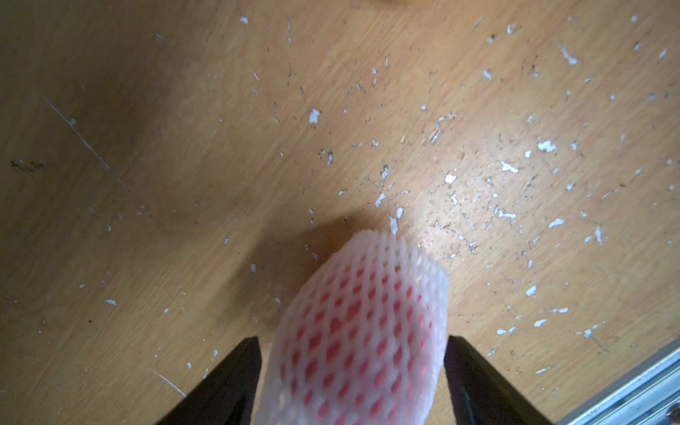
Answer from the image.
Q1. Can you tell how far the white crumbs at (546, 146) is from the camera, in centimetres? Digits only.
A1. 14.8

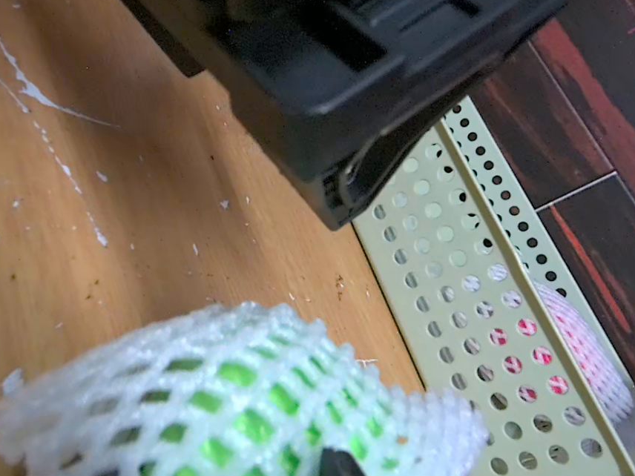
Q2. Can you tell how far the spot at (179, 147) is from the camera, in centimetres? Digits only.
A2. 22.5

